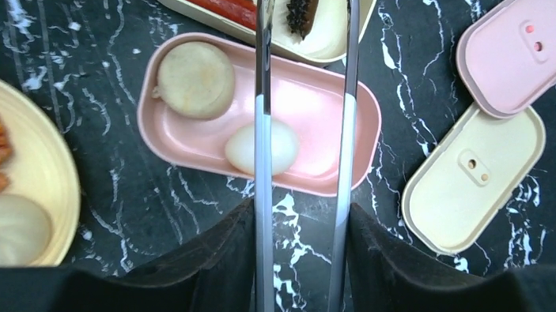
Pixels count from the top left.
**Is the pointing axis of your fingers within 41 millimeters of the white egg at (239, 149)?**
No.

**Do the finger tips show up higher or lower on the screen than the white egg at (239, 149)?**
The finger tips are lower in the photo.

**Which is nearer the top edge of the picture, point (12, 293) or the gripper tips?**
The gripper tips are closer to the top edge than point (12, 293).

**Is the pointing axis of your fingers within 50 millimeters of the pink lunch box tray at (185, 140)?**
No.

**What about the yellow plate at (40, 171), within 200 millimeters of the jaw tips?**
No.

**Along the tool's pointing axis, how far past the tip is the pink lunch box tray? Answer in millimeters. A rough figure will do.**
Looking down the gripper's axis, the fingertips are behind the pink lunch box tray by 124 millimeters.

